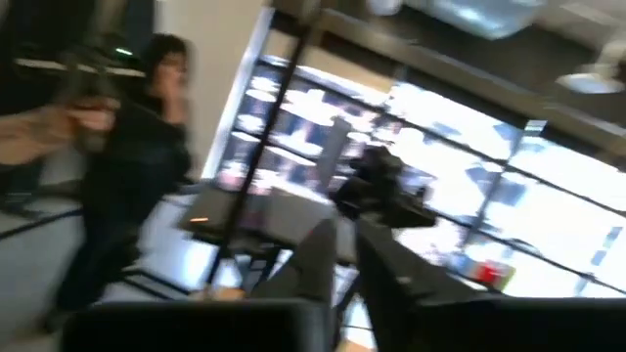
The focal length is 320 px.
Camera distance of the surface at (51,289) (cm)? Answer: approximately 177cm
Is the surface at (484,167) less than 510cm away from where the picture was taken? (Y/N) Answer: Y
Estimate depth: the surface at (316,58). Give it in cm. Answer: approximately 377cm
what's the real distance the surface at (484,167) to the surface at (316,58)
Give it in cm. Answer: approximately 241cm
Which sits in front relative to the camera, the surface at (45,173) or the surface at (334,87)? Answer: the surface at (45,173)
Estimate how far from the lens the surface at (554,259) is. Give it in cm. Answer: approximately 385cm
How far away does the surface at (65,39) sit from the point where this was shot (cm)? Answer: approximately 230cm
